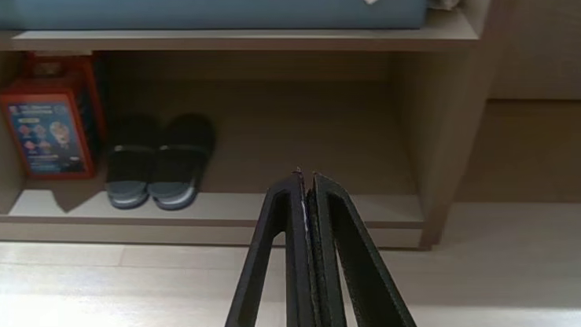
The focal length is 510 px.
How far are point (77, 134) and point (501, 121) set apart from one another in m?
0.994

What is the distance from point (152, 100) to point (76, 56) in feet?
0.849

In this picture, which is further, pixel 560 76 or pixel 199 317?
pixel 560 76

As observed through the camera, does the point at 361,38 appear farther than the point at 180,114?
No

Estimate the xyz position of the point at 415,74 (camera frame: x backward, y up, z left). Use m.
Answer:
(-1.049, 0.174, -0.244)

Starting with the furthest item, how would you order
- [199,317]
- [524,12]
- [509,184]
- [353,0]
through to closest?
[524,12] → [509,184] → [199,317] → [353,0]

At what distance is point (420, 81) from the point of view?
1.007 meters

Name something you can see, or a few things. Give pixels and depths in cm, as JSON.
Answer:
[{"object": "shoe shelf", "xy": [302, 134], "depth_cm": 114.7}]

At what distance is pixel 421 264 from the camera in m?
0.961

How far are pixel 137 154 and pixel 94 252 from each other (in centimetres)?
21.1

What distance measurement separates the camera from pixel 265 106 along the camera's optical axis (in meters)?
1.227

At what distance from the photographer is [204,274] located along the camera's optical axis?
3.036 ft

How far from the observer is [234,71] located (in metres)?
1.309

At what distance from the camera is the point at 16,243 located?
3.186ft

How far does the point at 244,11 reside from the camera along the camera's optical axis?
28.31 inches

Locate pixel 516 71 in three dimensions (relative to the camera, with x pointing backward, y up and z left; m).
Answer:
(-1.340, 0.228, -0.563)

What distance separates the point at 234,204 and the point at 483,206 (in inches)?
20.49

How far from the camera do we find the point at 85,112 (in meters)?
0.968
